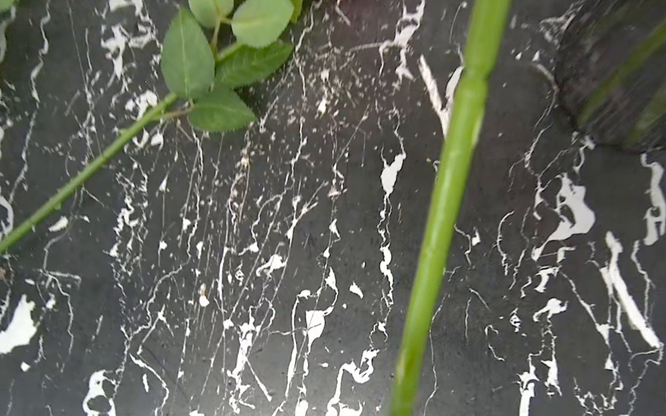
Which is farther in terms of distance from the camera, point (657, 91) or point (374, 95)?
point (374, 95)

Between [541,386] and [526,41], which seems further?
[526,41]

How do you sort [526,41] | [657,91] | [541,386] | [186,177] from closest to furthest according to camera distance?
1. [657,91]
2. [541,386]
3. [526,41]
4. [186,177]

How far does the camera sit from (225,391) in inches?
10.43

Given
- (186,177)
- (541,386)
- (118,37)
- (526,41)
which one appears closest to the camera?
(541,386)

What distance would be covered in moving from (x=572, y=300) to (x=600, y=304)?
18 millimetres

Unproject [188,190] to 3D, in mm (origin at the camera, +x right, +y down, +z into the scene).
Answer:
(-102, -10, 299)

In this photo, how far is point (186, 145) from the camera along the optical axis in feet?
1.006

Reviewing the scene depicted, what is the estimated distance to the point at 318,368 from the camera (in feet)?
0.827

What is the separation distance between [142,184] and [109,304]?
0.083 m

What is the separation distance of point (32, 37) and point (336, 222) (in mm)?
285

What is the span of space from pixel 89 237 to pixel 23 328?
76 millimetres

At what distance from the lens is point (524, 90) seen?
0.253 metres

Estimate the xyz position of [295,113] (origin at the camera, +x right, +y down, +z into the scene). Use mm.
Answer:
(-24, -63, 291)

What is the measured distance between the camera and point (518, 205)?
239 millimetres

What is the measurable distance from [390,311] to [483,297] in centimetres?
6.3

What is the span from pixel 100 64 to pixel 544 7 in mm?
337

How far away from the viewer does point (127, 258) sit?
300 millimetres

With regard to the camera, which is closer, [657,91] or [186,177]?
[657,91]

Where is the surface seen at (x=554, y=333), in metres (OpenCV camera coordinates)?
(0.144, 0.076, 0.219)

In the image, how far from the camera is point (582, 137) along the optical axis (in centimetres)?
23.8

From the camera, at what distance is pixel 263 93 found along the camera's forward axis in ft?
0.984

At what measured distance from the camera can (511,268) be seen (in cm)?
23.3
